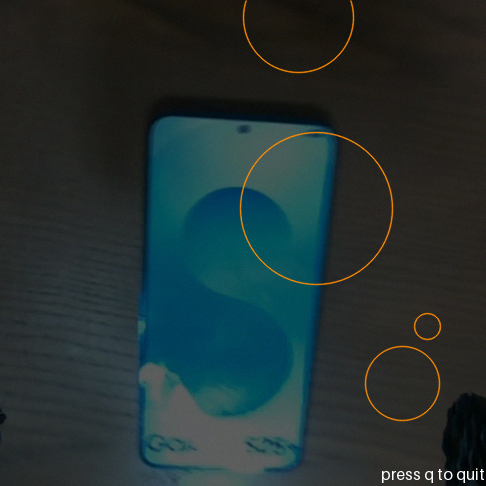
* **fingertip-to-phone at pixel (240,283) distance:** 10.6 cm.
